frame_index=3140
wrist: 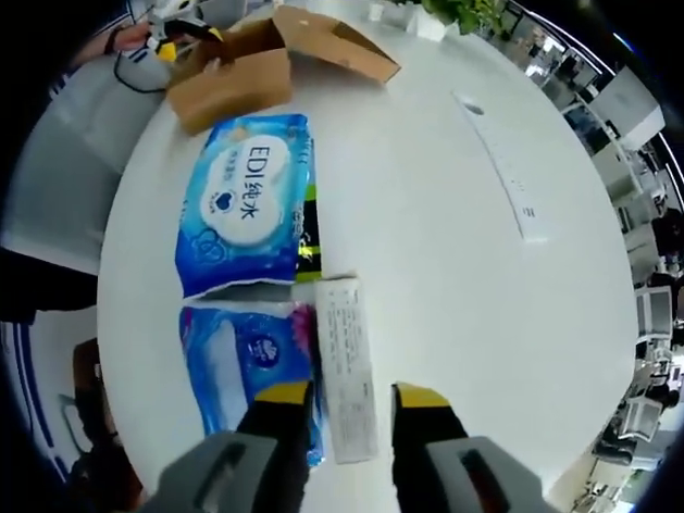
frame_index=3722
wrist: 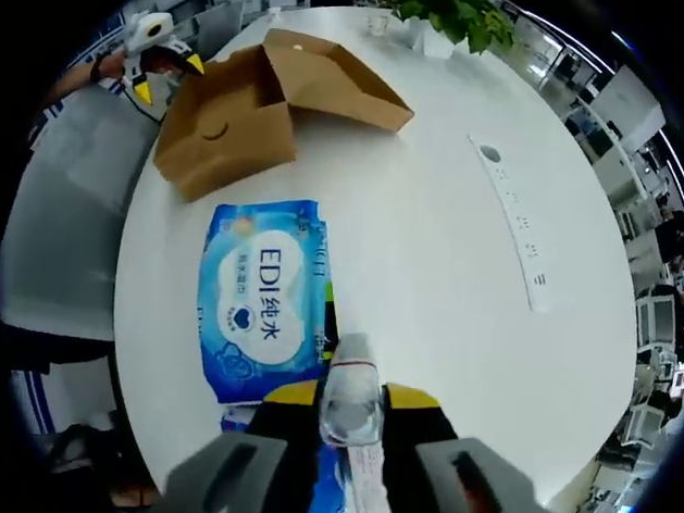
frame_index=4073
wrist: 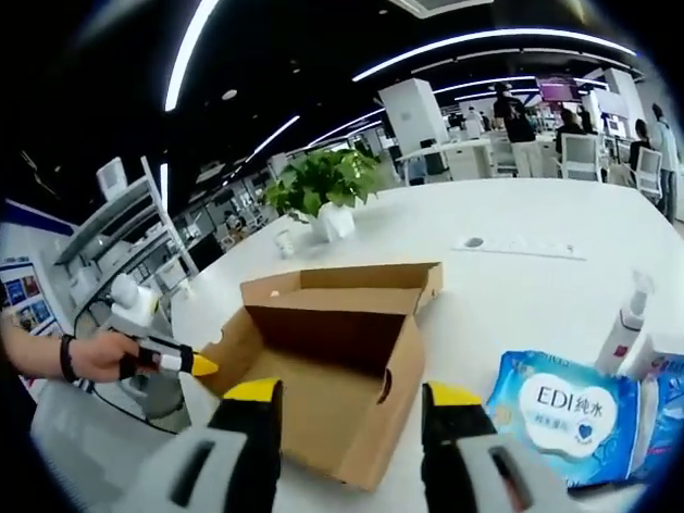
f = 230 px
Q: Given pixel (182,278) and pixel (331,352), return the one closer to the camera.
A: Pixel (331,352) is nearer.
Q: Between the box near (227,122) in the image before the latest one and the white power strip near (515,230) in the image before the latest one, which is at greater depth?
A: The white power strip sits farther back.
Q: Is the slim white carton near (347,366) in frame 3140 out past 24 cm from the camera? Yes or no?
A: no
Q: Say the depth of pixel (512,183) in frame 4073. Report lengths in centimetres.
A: I'd estimate 66 cm.
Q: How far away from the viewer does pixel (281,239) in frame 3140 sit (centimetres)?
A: Approximately 16 cm.
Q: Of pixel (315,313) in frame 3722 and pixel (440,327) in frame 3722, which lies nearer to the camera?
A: The closer one is pixel (315,313) in frame 3722.
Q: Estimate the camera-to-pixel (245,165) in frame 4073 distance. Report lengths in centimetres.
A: Roughly 572 cm from the viewpoint.
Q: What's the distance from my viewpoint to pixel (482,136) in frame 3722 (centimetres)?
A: Roughly 31 cm.
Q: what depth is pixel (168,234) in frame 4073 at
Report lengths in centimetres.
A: About 183 cm from the camera.
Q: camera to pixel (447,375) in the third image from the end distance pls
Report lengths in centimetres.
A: Depth: 17 cm.
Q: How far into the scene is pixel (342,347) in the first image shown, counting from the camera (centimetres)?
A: Its depth is about 12 cm.
